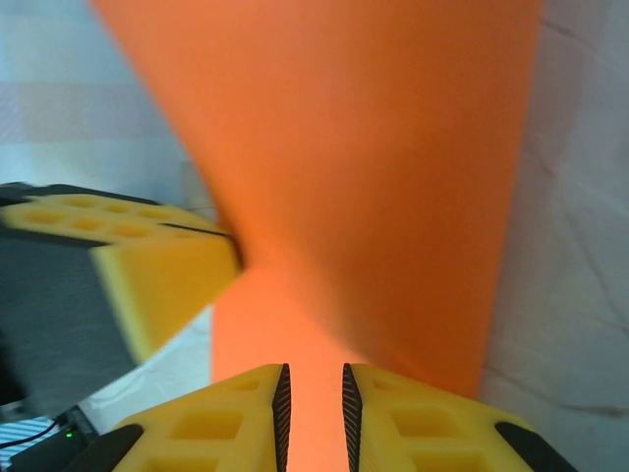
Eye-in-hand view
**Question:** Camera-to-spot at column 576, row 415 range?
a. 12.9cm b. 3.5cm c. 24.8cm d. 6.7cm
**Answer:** d

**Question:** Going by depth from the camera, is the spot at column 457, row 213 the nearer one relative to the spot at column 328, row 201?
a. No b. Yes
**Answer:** b

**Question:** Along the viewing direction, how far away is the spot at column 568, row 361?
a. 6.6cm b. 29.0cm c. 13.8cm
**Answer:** a

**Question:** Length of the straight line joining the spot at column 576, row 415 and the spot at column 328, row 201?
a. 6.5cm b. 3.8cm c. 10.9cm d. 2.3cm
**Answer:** a

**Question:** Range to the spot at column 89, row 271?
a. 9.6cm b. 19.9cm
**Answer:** a

